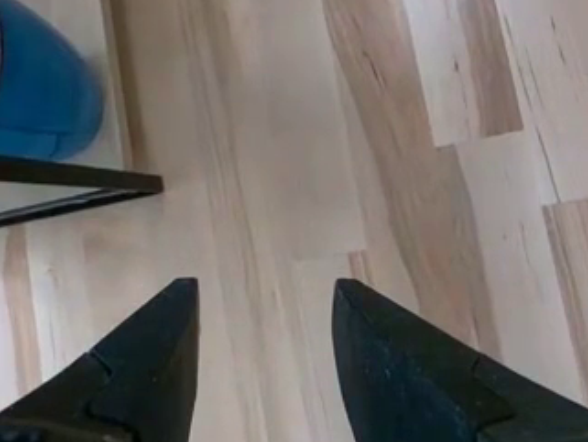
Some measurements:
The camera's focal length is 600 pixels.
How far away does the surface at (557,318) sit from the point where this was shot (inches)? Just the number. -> 12.2
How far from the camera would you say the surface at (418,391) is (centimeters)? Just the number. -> 7.6
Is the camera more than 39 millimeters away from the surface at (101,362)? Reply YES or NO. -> YES
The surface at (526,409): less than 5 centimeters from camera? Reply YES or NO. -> NO
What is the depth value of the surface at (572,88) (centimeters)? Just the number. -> 31.2
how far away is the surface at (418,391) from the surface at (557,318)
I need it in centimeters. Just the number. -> 26.2
